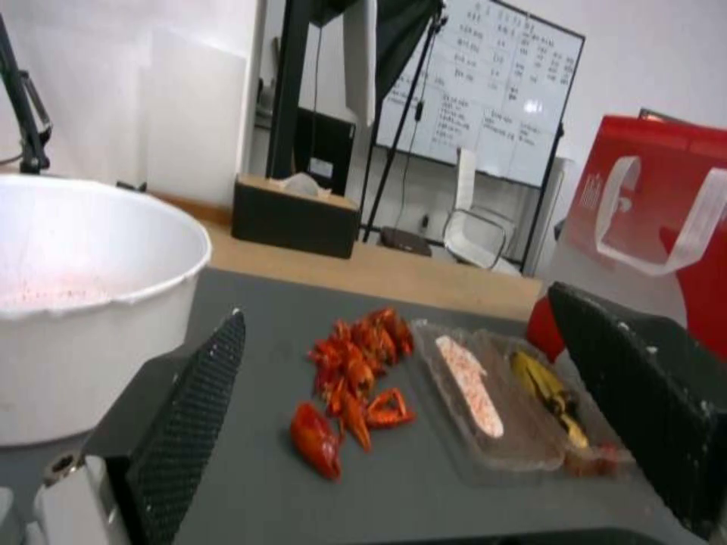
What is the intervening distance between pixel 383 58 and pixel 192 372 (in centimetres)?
132.9

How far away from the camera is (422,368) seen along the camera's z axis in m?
0.468

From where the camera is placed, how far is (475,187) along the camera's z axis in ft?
10.126

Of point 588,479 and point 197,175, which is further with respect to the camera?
point 197,175

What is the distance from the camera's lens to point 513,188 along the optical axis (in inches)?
125.33

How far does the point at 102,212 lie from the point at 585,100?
3.421 metres

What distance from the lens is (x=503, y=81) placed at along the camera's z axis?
263.5 centimetres

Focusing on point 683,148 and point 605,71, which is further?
point 605,71

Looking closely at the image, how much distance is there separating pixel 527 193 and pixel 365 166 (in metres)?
1.496

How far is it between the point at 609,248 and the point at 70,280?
2.035ft

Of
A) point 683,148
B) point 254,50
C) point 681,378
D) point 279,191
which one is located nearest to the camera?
point 681,378

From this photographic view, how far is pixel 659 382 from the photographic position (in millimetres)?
76

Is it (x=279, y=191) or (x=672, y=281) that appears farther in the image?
(x=279, y=191)

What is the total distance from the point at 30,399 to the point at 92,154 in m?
0.577

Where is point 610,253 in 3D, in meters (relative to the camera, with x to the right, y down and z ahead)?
(0.305, -0.020, 0.450)

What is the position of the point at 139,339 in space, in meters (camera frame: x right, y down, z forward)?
(-0.166, 0.036, 0.273)

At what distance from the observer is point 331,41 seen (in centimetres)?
250.2

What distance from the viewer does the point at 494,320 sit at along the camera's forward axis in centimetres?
66.4

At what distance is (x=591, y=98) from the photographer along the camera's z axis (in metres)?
2.941

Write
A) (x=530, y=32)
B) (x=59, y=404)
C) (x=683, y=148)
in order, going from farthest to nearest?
(x=530, y=32)
(x=683, y=148)
(x=59, y=404)

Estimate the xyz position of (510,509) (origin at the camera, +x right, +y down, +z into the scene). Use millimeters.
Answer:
(129, 153, 317)

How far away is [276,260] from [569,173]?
3044mm

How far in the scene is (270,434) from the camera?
0.320m
